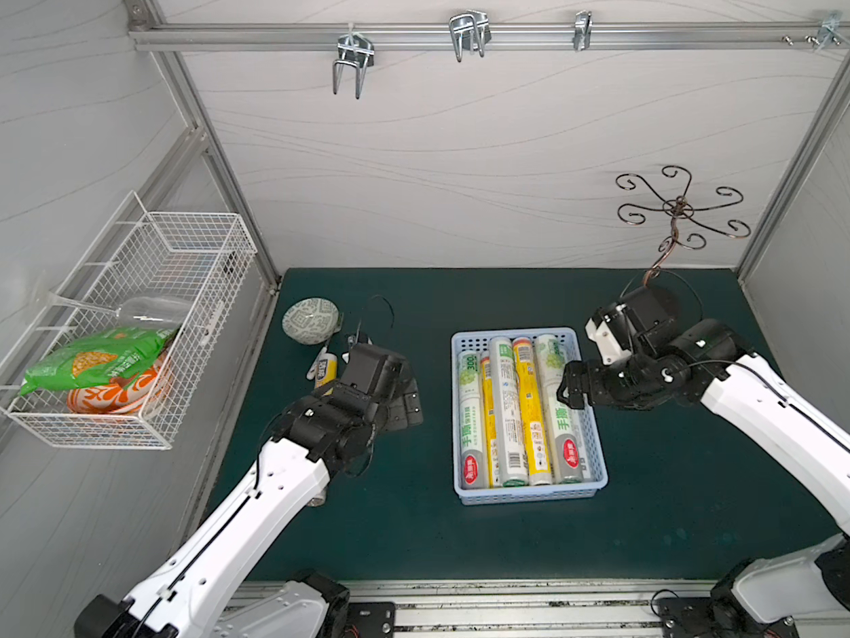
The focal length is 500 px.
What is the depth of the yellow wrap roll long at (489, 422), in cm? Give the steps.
Physical size ≈ 26.4 cm
Edges: (485, 356), (493, 489)
Apparent size = √((493 − 485)² + (489 − 356)²) = 133 px
Distance from the camera = focal length × physical size / apparent size = 500 × 26.4 / 133 = 99.2 cm
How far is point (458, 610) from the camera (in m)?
0.772
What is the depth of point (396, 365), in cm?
60.5
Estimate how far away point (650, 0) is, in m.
0.801
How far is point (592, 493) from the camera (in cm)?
86.4
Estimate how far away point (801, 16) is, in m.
0.838
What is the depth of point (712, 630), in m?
0.739
